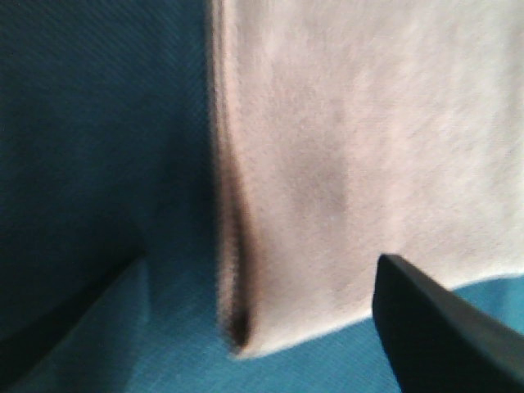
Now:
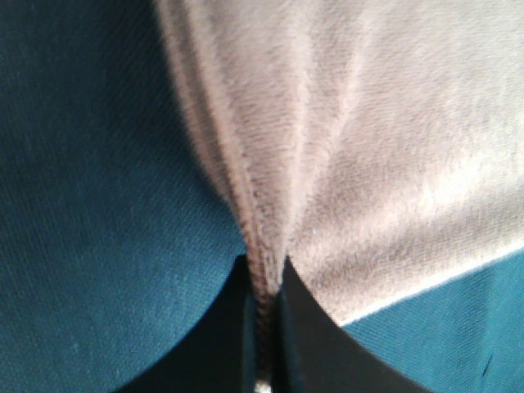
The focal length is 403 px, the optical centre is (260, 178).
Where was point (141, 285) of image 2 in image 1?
out of view
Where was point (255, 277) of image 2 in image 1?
on the gripper
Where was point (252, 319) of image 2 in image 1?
on the gripper
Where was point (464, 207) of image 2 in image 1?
out of view
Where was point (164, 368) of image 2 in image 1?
on the gripper
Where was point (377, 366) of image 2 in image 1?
on the gripper
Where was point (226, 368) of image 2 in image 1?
on the gripper
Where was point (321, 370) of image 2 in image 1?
on the gripper
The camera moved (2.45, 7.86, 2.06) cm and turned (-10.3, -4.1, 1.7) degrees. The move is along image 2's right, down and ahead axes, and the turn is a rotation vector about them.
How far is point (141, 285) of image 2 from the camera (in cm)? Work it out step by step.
Match in image 1: out of view, so can't triangulate
Depth by eye ~ 14.7 cm
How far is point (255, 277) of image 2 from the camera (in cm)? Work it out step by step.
Match in image 1: it moves with the camera, so can't triangulate
Depth by eye ~ 10.1 cm
